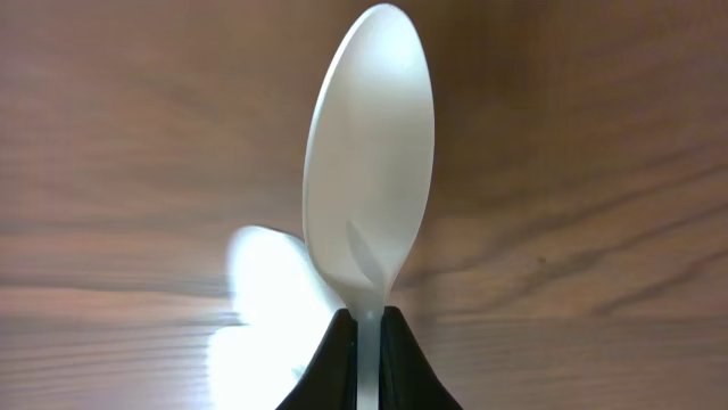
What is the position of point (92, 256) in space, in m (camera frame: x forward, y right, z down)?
(0.182, -0.133, 0.026)

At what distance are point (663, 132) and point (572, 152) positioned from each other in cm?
4.1

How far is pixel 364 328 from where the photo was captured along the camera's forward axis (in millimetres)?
86

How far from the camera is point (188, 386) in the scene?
0.602 ft

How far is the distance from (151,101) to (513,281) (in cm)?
19.1

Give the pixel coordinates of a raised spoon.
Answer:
(370, 171)

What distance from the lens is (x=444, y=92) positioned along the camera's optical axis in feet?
0.551

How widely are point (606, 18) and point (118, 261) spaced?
255 millimetres

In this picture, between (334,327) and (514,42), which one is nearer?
(334,327)

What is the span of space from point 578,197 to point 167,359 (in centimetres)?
21.3

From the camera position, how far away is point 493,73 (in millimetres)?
166

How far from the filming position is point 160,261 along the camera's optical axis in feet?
0.591

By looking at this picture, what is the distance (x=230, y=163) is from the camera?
17.5 cm

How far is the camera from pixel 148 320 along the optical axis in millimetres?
182

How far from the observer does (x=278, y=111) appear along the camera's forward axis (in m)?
0.172

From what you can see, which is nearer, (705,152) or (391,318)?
(391,318)

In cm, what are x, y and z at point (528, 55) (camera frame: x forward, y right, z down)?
(16.5, 7.5, -6.7)
